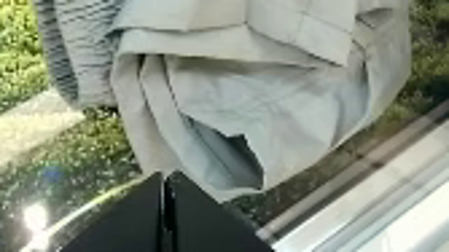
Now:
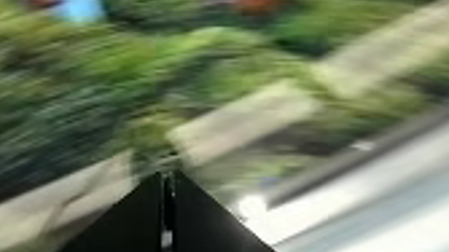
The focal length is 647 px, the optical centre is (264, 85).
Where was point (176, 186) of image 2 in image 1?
on the gripper
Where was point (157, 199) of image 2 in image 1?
on the gripper
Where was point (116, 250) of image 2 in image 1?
on the gripper
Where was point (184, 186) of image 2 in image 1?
on the gripper
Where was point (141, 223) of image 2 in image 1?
on the gripper
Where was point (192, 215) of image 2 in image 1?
on the gripper
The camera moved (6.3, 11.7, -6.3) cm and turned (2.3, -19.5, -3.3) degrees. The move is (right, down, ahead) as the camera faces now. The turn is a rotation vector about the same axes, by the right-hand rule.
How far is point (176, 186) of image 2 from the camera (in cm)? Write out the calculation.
In image 1: it moves with the camera, so can't triangulate
Depth ≈ 15.2 cm
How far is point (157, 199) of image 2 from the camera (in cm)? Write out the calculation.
In image 1: it moves with the camera, so can't triangulate
Depth ≈ 14.4 cm
